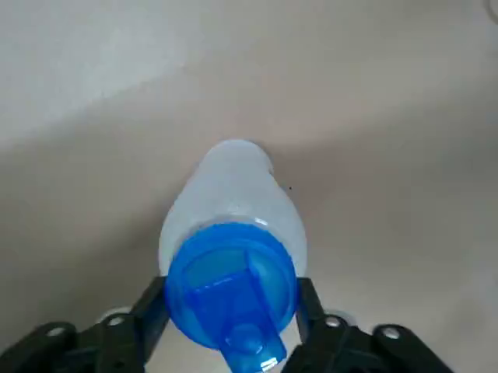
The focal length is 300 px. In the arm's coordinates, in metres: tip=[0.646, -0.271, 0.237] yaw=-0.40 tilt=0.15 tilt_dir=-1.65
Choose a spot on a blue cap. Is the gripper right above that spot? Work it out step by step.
Blue cap: pixel (230, 287)
Spot straight below the gripper: (234, 288)
Gap right in the image ~ -0.001 m
Gap up in the image ~ 0.015 m
Image right, in the arm's axes = (cos(yaw), sin(yaw)) = (cos(-0.40), sin(-0.40)) = (0.921, -0.389)
Image up, in the arm's axes = (-sin(yaw), cos(yaw)) = (0.389, 0.921)
Move = gap right * image right + gap up * image up = -0.001 * (0.921, -0.389) + 0.015 * (0.389, 0.921) = (0.005, 0.014) m
New position = tip + move = (0.646, -0.271) + (0.005, 0.014) = (0.651, -0.257) m
Length of the move = sqrt(0.005**2 + 0.014**2) = 0.015 m
Lined up (within 0.02 m)? 0.015 < 0.02, so yes
